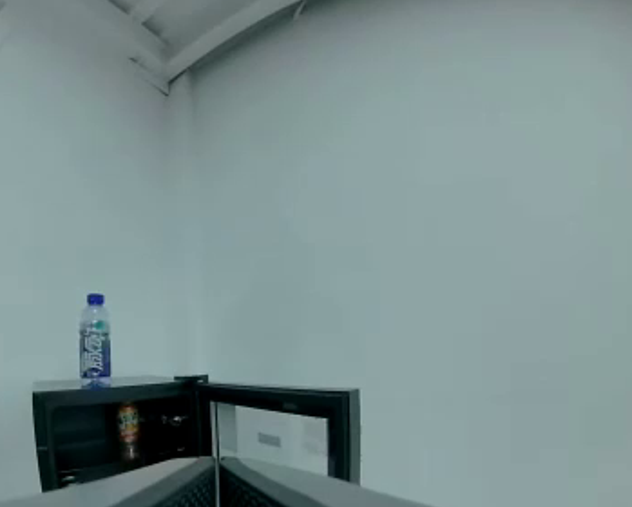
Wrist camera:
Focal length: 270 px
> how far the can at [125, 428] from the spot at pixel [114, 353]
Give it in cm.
34.4 cm
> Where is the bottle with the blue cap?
It is standing on top of the small black fridge.
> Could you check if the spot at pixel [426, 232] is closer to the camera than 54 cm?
no
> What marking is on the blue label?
Large white lettering
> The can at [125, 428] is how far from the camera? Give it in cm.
47.5 cm
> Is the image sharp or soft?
Somewhat soft and grainy
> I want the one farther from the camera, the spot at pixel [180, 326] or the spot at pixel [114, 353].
the spot at pixel [180, 326]
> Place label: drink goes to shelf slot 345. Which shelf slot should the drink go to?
Slot 345
